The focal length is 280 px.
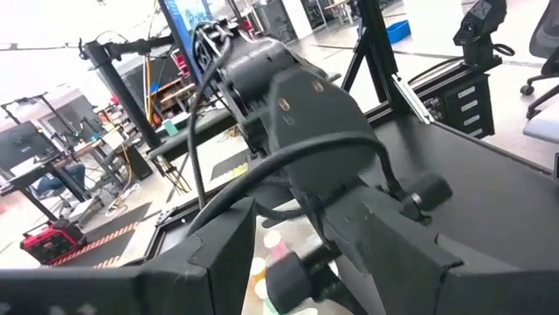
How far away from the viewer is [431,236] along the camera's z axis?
0.073 meters

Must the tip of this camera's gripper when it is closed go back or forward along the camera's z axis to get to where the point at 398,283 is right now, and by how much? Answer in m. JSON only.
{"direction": "back", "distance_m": 0.034}

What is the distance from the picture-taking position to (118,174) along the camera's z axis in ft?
13.670

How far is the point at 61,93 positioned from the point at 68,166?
1088mm

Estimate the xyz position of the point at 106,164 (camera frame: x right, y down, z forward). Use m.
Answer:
(-2.526, 0.055, 4.030)

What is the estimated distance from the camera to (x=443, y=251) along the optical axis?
65 mm

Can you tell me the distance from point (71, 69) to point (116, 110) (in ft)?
2.507

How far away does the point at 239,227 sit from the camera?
0.080m

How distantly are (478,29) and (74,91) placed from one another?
4792 millimetres

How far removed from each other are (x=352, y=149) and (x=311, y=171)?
0.091 feet

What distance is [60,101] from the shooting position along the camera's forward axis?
395.7 cm

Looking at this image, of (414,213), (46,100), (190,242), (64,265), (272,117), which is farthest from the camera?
(46,100)

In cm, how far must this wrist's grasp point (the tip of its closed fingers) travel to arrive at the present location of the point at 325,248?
16.1

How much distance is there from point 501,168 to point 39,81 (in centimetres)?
495.9

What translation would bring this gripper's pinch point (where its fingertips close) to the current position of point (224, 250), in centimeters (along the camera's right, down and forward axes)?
(-2.4, 0.2, -4.4)

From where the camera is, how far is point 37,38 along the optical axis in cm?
342.5

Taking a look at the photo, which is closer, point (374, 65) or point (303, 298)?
point (303, 298)

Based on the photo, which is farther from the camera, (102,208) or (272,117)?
(102,208)

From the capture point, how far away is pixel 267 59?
237mm

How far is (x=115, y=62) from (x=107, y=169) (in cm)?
354.8

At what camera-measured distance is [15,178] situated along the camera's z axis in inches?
129.99

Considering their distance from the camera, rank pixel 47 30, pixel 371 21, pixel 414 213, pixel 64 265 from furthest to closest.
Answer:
pixel 47 30
pixel 64 265
pixel 371 21
pixel 414 213

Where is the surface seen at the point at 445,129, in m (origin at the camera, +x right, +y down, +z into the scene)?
(0.342, -0.063, 0.586)

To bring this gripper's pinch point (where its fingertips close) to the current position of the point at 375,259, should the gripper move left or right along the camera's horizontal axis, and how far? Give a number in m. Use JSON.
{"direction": "right", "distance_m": 0.019}

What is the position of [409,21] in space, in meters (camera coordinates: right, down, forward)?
(1.655, -1.804, 3.652)

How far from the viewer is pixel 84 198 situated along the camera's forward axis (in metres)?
3.784

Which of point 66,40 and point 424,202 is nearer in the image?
point 424,202
